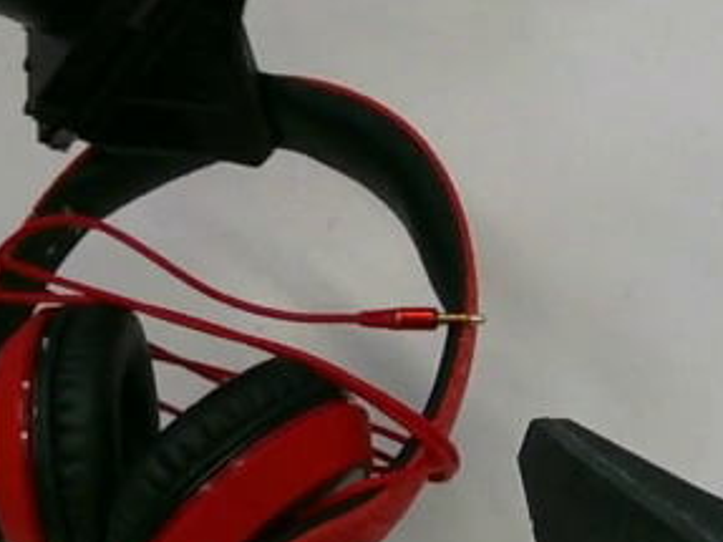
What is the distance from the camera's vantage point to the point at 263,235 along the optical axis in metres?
0.505

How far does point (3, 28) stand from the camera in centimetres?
58.2

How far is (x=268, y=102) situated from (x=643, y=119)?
0.760ft

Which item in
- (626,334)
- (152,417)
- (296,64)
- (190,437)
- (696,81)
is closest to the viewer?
(190,437)

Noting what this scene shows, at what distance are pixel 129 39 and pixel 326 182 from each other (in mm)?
235

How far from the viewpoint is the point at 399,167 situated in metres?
0.332

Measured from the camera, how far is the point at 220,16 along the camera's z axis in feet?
0.981

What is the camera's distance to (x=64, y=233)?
0.343m

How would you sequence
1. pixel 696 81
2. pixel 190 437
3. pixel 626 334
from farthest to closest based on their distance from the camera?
1. pixel 696 81
2. pixel 626 334
3. pixel 190 437

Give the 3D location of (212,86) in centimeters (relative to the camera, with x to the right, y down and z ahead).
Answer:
(-5.0, -6.2, 32.8)

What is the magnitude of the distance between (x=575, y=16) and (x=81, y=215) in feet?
1.009

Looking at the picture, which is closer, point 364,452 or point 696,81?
point 364,452

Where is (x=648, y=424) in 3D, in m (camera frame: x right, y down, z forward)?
(0.123, 0.066, 0.447)

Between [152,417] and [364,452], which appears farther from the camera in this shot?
[152,417]

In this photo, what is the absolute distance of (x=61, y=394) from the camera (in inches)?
10.93

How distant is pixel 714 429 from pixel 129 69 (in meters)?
0.295

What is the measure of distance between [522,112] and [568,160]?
35 mm

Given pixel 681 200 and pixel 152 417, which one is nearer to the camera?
pixel 152 417

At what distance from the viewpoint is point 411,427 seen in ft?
0.955

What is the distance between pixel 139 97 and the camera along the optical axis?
0.313 meters

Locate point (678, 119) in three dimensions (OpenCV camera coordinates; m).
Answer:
(0.153, -0.074, 0.504)

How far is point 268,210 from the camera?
51.1 centimetres

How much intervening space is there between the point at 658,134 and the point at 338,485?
11.69 inches
